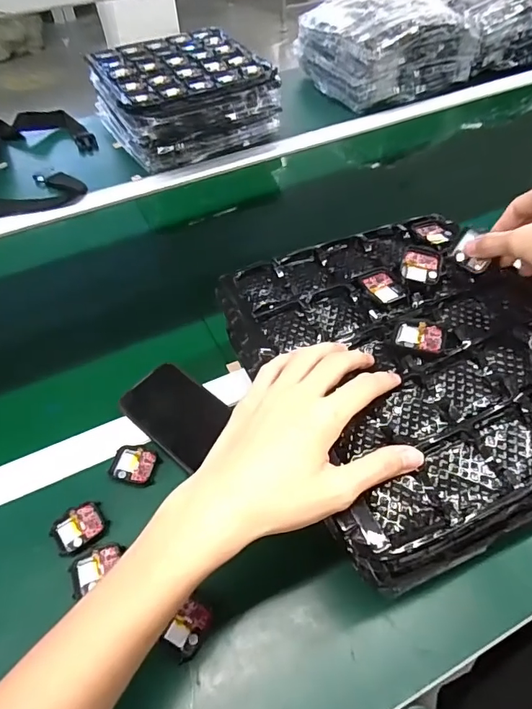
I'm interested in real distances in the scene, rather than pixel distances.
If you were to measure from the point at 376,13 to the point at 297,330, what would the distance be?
0.835 m

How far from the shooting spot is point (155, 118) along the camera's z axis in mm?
750

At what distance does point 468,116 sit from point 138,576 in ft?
3.994

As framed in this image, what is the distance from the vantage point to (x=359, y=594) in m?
0.399

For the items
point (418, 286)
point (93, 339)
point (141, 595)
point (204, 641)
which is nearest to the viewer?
point (141, 595)

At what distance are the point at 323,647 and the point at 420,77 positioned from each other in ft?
3.302

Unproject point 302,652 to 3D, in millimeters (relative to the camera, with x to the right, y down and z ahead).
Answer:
(29, 240, 377)

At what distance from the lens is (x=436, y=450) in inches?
13.56

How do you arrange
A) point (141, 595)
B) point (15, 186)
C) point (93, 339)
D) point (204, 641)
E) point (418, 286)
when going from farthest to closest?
point (93, 339) > point (15, 186) > point (418, 286) > point (204, 641) > point (141, 595)

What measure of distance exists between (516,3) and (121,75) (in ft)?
2.715

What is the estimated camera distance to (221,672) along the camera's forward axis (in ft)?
1.216

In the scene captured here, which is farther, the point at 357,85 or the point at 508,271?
the point at 357,85

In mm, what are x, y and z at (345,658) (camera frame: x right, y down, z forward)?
(63, 243, 374)

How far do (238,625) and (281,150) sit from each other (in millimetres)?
790

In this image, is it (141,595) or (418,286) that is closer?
(141,595)

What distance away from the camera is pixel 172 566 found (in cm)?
27.6

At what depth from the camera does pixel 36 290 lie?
1.168m

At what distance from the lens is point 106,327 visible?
4.152 feet

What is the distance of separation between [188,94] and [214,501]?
70.4cm

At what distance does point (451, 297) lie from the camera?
43.7cm

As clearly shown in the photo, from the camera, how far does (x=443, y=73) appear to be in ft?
3.161

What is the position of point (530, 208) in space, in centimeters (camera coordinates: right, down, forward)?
(23.1, -12.7, 40.9)

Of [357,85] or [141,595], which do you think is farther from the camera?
[357,85]
